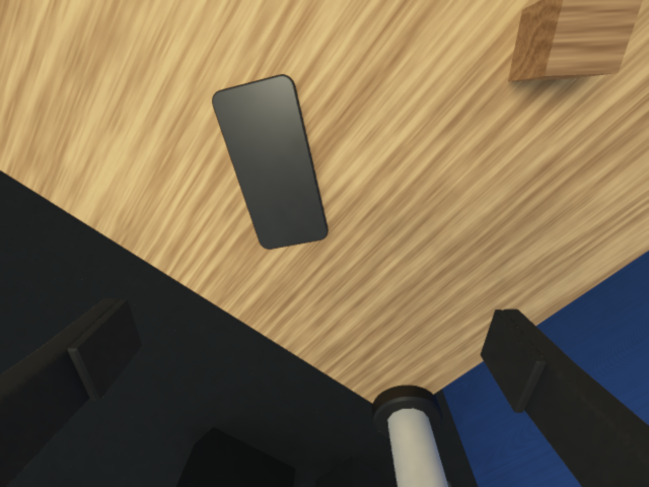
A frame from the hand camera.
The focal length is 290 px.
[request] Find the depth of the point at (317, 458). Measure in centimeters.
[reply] 170.8
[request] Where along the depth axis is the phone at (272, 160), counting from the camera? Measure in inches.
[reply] 10.3
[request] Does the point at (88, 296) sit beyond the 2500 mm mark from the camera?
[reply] Nope
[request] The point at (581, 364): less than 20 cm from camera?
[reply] Nope
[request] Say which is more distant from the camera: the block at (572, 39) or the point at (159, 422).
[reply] point at (159, 422)
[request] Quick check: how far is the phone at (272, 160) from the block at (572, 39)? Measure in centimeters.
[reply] 22.4
